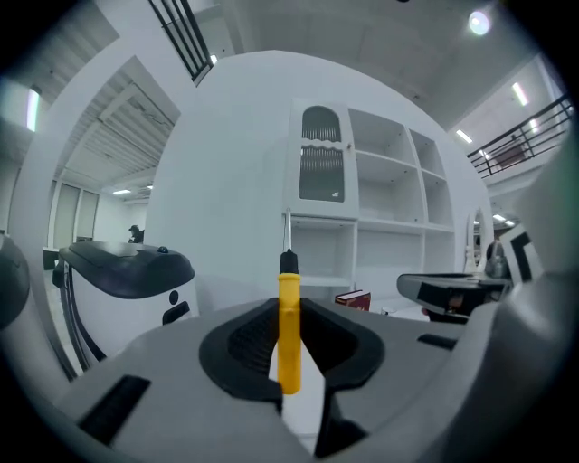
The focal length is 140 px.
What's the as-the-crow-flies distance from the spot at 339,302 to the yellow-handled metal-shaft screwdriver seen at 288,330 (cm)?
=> approx. 40.2 centimeters
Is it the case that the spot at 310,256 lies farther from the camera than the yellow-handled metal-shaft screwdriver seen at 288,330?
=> yes
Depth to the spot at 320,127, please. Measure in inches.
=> approx. 21.6 inches
